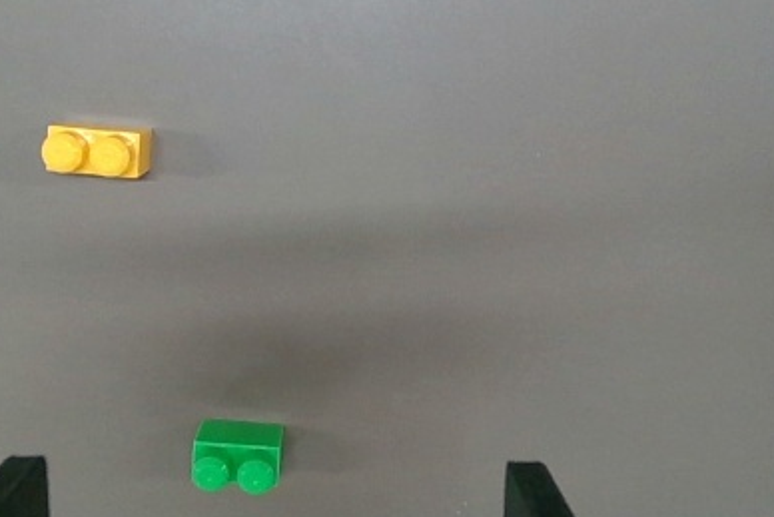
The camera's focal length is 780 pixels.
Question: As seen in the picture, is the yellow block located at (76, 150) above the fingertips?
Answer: yes

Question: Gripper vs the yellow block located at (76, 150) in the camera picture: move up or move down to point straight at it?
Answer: up

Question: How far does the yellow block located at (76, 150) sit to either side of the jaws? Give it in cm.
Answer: left: 15.7 centimetres

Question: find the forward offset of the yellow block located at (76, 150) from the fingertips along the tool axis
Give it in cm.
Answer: 35.2 centimetres

